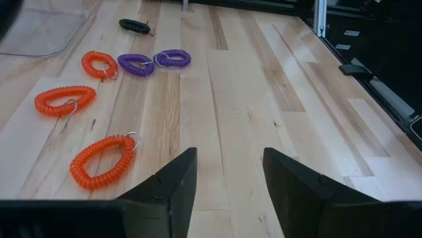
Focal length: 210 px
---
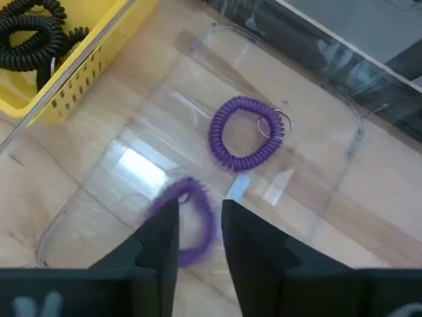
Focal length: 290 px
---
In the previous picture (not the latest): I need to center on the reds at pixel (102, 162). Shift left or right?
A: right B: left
B
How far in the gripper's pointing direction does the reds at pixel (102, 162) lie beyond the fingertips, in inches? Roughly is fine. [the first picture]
3 inches
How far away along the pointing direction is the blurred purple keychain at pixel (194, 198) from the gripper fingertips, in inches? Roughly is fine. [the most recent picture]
3 inches
